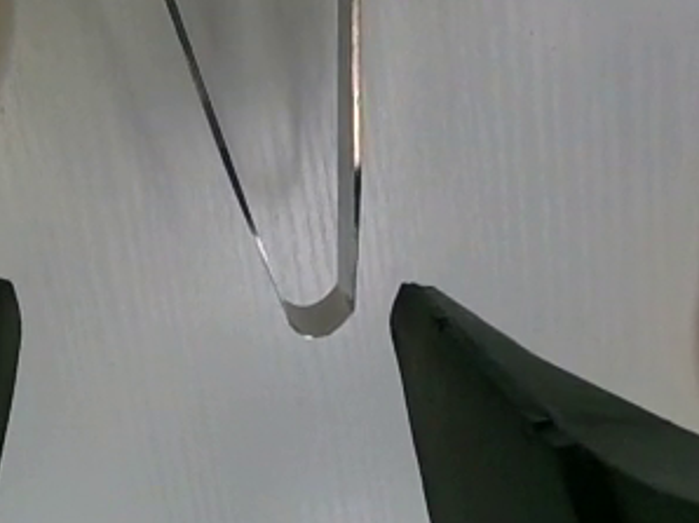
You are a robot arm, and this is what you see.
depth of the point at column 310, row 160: 228mm.
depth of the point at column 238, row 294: 241mm.
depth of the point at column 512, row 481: 100mm.
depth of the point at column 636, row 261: 257mm.
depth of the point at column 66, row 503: 259mm.
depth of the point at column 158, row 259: 232mm.
